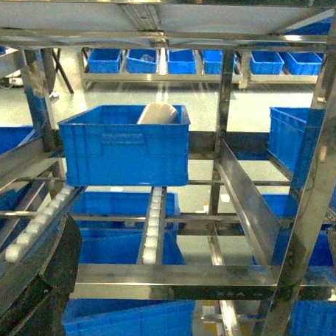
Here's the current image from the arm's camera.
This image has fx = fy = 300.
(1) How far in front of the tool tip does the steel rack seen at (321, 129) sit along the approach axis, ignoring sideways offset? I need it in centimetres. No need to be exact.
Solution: About 22 cm
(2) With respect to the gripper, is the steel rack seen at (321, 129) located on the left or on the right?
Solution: Right
